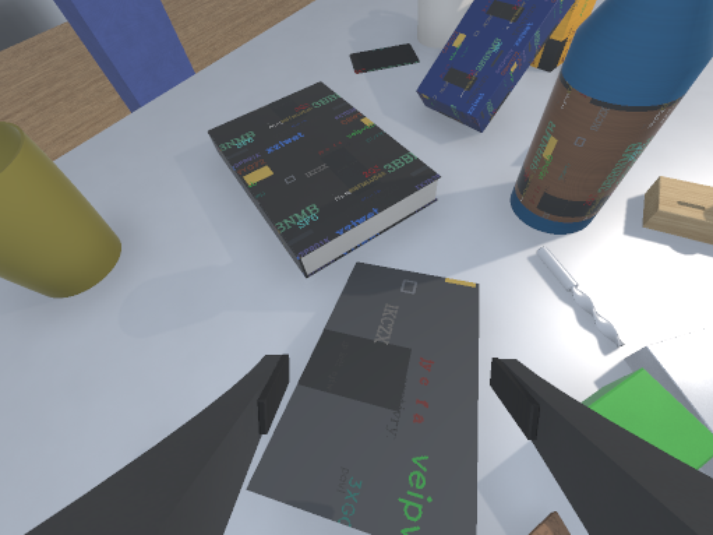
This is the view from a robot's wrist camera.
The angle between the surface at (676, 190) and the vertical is 90 degrees.
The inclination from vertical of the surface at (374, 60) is 90 degrees.
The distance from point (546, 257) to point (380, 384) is 164 mm.
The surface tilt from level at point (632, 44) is 61 degrees.
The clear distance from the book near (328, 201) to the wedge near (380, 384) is 11 mm.
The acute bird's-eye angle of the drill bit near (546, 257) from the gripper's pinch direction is 69 degrees.
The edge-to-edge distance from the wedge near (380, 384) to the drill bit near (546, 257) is 52 mm.
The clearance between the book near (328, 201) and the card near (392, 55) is 74 mm.
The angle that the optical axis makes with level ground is 56 degrees.
